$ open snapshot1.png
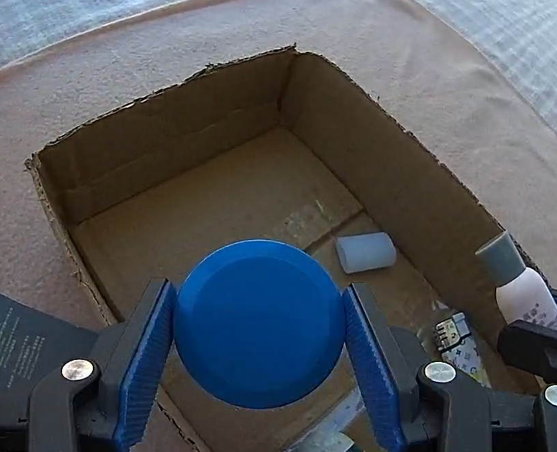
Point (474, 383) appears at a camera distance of 78 mm.
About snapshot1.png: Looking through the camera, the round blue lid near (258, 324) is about 114 mm away.
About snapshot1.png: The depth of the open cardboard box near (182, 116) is 212 mm.
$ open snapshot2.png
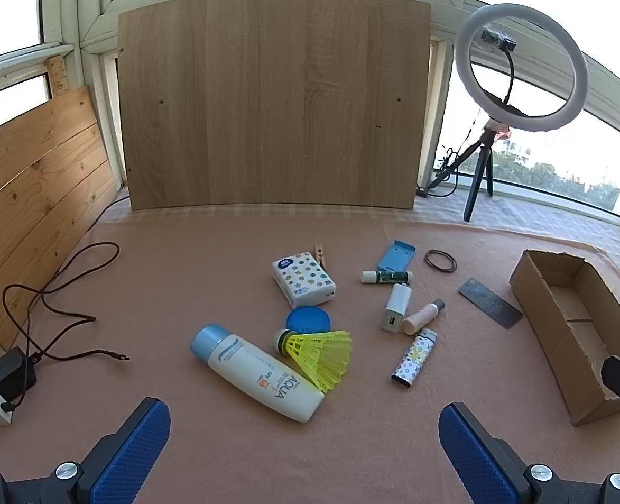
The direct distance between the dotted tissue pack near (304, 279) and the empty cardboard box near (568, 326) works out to 341 mm.
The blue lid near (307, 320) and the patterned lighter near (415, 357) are 127 mm apart.
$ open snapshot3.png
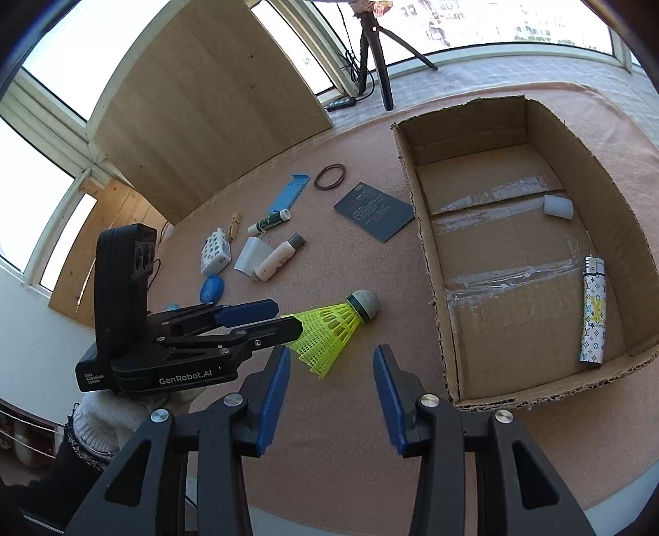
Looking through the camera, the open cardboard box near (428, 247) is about 163 mm away.
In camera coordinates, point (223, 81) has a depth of 332 mm.
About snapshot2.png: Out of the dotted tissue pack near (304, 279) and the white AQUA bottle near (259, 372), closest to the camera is the white AQUA bottle.
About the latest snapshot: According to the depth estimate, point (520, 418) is 126 mm from the camera.
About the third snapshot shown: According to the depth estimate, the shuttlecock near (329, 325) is 208 mm from the camera.
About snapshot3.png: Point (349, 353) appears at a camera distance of 220 mm.
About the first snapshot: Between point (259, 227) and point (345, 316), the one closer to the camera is point (345, 316).
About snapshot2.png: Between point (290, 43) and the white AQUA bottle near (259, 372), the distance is 509 mm.
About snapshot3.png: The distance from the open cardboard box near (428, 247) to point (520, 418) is 145 mm.
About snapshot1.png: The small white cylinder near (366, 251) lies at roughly 233 mm from the camera.
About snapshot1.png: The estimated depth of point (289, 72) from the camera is 243 mm.
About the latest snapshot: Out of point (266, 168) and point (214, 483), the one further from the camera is point (266, 168).
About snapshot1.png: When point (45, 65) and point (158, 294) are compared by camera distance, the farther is point (45, 65).
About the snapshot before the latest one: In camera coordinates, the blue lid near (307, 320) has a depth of 361 mm.
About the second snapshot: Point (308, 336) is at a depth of 310 mm.
